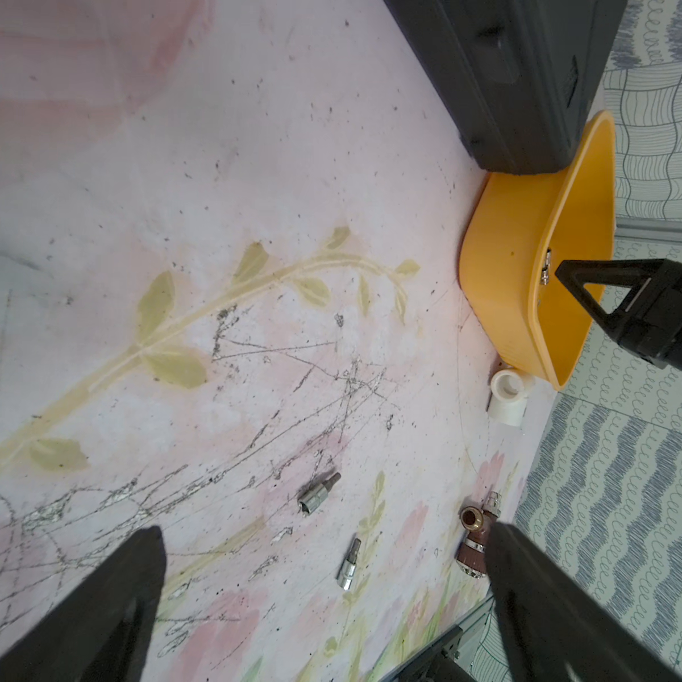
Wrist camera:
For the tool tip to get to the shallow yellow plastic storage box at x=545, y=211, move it 15 cm right, 4 cm up and 20 cm forward.
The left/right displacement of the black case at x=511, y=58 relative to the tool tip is 9 cm right.
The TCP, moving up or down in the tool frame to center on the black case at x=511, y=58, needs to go 11 cm up.
